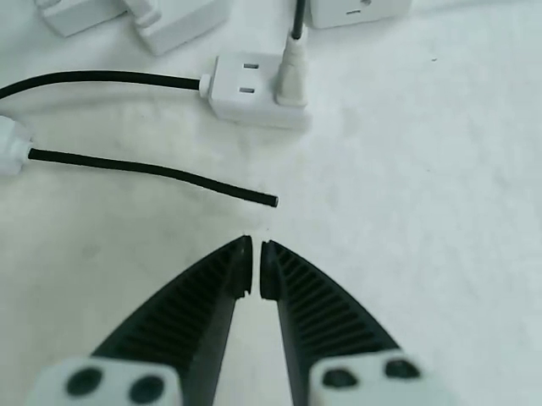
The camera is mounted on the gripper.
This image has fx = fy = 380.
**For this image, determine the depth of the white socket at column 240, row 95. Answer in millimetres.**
Around 172 millimetres

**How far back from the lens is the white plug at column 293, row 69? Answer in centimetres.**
Around 15 centimetres

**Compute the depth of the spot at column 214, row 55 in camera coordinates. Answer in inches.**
Around 8 inches

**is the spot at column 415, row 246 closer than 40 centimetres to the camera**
Yep

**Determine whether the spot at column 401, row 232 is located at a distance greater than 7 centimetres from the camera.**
Yep

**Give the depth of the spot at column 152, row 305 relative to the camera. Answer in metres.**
Around 0.10 metres

